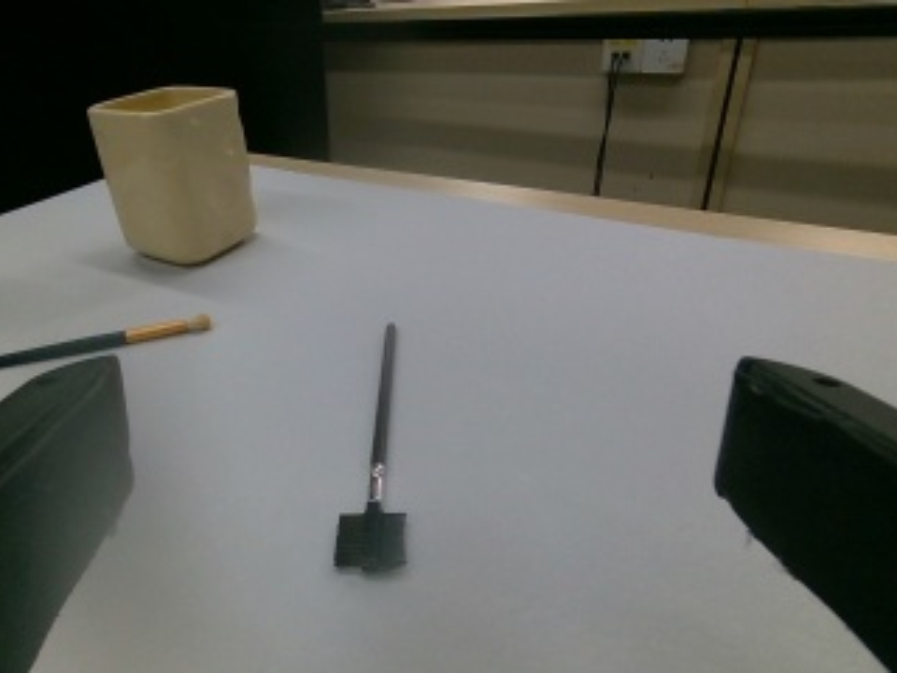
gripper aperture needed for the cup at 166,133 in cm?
A grasp on the cup at 166,133 requires a jaw opening of about 10 cm.
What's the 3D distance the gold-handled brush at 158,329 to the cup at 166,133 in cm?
Straight-line distance, the gold-handled brush at 158,329 to the cup at 166,133: 13 cm.
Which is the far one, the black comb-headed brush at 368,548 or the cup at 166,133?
Between the black comb-headed brush at 368,548 and the cup at 166,133, the object deeper in the scene is the cup.
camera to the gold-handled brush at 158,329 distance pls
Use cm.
The range from the camera to the gold-handled brush at 158,329 is 36 cm.
